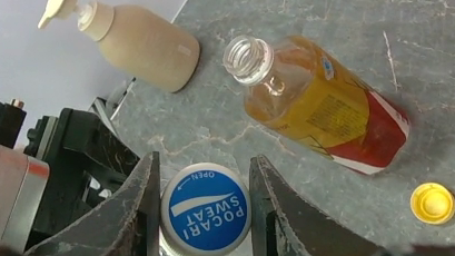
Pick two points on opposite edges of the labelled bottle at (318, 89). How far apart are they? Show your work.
True size ≈ 6.2 cm
Edges: (289, 137), (336, 61)
Size in the image = √((336 − 289)² + (137 − 61)²) = 89 px
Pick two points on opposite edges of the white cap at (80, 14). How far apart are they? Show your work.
True size ≈ 7.5 cm
Edges: (48, 2), (110, 27)
Size in the image = √((110 − 48)² + (27 − 2)²) = 67 px
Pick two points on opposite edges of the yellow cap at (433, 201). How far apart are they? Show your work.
True size ≈ 3.1 cm
Edges: (433, 183), (433, 224)
Size in the image = 224 − 183 = 41 px
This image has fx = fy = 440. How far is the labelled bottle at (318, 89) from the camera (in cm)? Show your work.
Depth = focal length × true size ÷ size in the image = 440 × 6.2 ÷ 89 = 30.7 cm
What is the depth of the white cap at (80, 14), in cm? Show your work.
Depth = focal length × true size ÷ size in the image = 440 × 7.5 ÷ 67 = 49.3 cm
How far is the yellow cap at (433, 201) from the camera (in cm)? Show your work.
Depth = focal length × true size ÷ size in the image = 440 × 3.1 ÷ 41 = 33.3 cm
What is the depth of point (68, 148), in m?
0.214
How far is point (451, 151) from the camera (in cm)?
34.2
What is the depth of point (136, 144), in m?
0.661
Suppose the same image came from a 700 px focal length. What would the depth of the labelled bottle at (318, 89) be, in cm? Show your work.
Depth = focal length × true size ÷ size in the image = 700 × 6.2 ÷ 89 = 48.8 cm
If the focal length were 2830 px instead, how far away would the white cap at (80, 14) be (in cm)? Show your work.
Depth = focal length × true size ÷ size in the image = 2830 × 7.5 ÷ 67 = 316.8 cm
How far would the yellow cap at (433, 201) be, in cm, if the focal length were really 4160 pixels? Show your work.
Depth = focal length × true size ÷ size in the image = 4160 × 3.1 ÷ 41 = 314.5 cm
